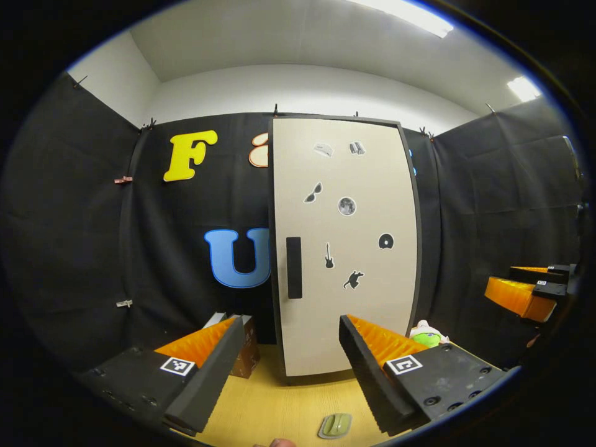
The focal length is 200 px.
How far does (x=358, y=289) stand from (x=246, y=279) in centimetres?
58.5

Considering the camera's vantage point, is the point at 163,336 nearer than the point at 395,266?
No

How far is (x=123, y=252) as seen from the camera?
688 millimetres

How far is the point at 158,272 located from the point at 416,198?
1.108m

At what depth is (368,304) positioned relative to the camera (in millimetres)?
449

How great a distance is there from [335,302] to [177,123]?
124.8 centimetres

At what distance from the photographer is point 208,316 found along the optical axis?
2.684ft

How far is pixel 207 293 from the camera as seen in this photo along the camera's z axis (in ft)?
2.733

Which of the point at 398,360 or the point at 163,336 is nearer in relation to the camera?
the point at 398,360

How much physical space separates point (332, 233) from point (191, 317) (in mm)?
877

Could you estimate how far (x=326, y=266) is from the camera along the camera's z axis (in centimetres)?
45.5

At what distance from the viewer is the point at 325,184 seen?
467 millimetres

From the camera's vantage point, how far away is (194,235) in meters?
0.845

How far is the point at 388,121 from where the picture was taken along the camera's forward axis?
0.474 m

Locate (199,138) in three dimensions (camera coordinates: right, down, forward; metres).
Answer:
(-0.518, -0.521, 0.874)

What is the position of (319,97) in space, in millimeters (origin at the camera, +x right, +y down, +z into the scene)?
(143, -889, 1002)

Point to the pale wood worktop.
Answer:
(278,397)

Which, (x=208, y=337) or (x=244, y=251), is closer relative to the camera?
(x=208, y=337)
